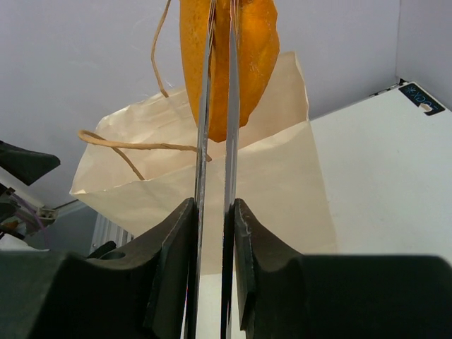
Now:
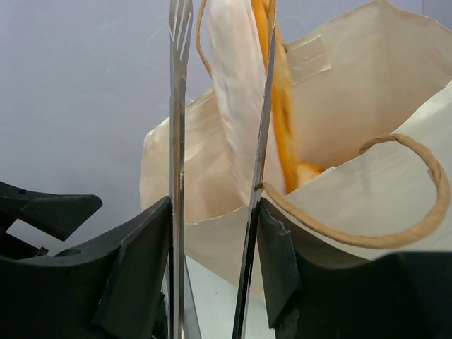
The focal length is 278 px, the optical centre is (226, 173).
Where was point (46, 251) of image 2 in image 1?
[13, 190]
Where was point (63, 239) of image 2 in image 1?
[28, 184]
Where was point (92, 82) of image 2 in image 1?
[81, 53]
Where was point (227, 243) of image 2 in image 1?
[137, 214]
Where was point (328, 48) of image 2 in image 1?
hidden
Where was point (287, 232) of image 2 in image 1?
on the gripper
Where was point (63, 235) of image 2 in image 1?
[29, 181]
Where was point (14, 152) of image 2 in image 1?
[7, 99]
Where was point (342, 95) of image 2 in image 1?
[267, 117]
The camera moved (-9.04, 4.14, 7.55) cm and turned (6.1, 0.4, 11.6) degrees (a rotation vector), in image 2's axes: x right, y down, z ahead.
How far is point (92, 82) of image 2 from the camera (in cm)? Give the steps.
Same point in image 1: (81, 53)
Lens distortion: small
Without the rotation = (81, 53) rotated by (-6.1, -0.4, -11.6) degrees = (66, 116)
Shift in y = 116 - 82 = 34 px
Pixels from centre = 116 - 173 = -57 px
Depth = (focal length · move down - pixels from centre · move ahead) / shift = (278 · 4.14 - (-57) · 7.55) / 34 = (1150.92 - (-430.35)) / 34 = 1581.27 / 34 = 46.5 cm
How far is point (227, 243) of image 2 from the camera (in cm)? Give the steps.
Same point in image 1: (137, 214)
Lens distortion: small
Without the rotation = (137, 214) rotated by (-6.1, -0.4, -11.6) degrees = (146, 263)
Shift in x = 146 - 227 = -81 px
Pixels from centre = 146 - 226 = -80 px
Depth = (focal length · move right - pixels from centre · move ahead) / shift = (278 · (-9.04) - (-80) · 7.55) / (-81) = (-2513.12 - (-604)) / (-81) = -1909.12 / (-81) = 23.6 cm
